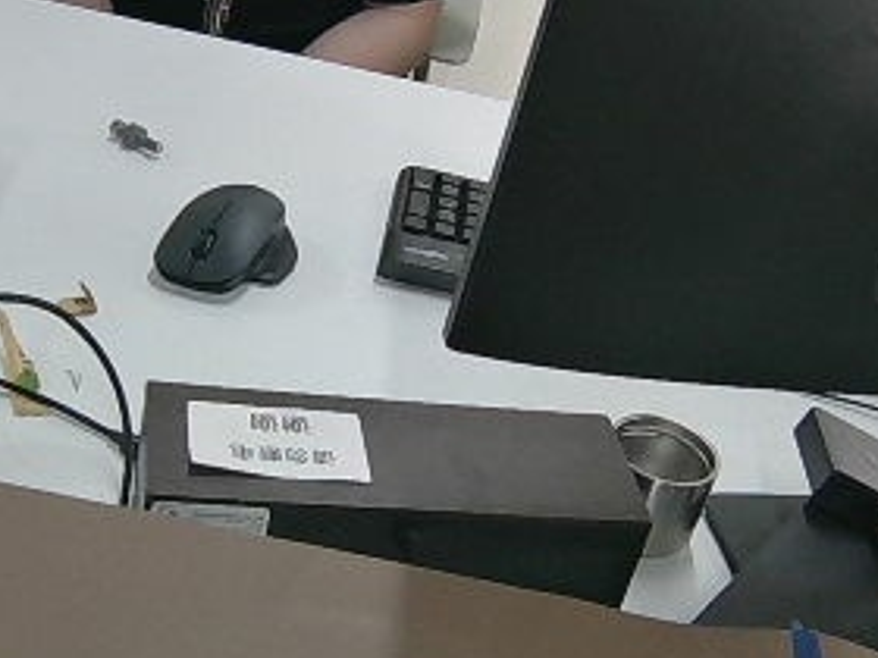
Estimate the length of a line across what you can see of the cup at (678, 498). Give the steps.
Real size ~ 6.6 cm
Opposite edges: (661, 418), (688, 543)
Size in pixels = sqrt((688 - 661)**2 + (543 - 418)**2) = 128 px
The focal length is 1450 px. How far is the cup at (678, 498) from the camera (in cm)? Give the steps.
Depth = focal length * real size / size in pixels = 1450 * 6.6 / 128 = 74.8 cm
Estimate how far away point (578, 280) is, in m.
0.589
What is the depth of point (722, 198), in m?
0.570
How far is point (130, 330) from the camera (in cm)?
81.1
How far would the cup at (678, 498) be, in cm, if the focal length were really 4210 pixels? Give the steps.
Depth = focal length * real size / size in pixels = 4210 * 6.6 / 128 = 217.1 cm
